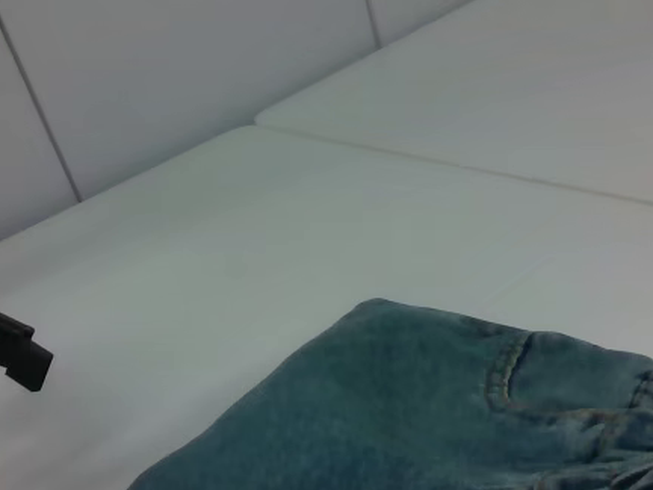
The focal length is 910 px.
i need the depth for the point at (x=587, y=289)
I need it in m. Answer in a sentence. The point at (x=587, y=289) appears at a camera distance of 0.515 m.
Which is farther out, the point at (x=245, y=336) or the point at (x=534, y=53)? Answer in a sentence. Checking the point at (x=245, y=336) against the point at (x=534, y=53), the farther from the camera turns out to be the point at (x=534, y=53).
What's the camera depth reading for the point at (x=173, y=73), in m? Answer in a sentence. In camera coordinates, the point at (x=173, y=73) has a depth of 0.929 m.
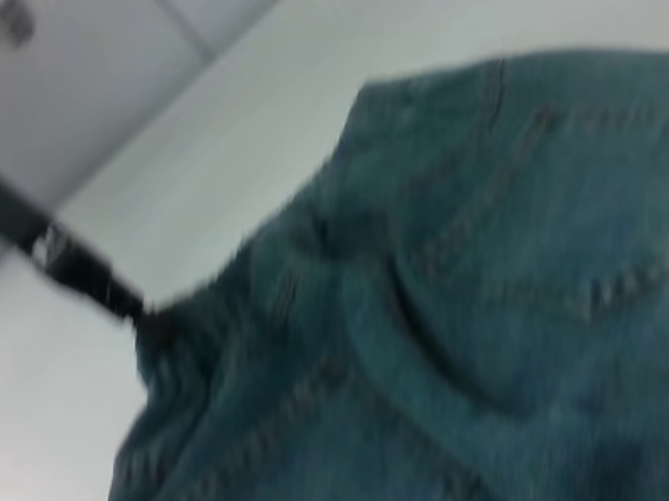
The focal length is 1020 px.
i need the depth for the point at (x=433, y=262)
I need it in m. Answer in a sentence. The point at (x=433, y=262) appears at a camera distance of 0.498 m.
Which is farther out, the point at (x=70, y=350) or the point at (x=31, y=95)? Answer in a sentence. Checking the point at (x=70, y=350) against the point at (x=31, y=95), the farther from the camera turns out to be the point at (x=31, y=95).
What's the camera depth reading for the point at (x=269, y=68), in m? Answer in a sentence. In camera coordinates, the point at (x=269, y=68) has a depth of 0.809 m.
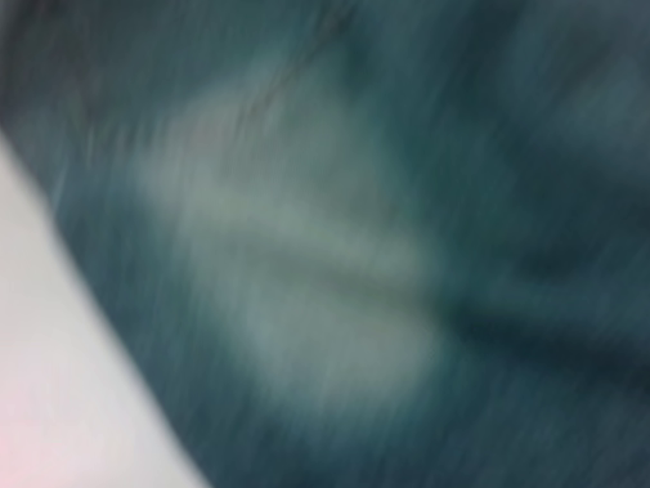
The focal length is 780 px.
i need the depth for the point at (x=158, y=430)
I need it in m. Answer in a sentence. The point at (x=158, y=430) appears at a camera distance of 0.289 m.
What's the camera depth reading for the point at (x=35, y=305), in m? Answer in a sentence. In camera coordinates, the point at (x=35, y=305) has a depth of 0.340 m.
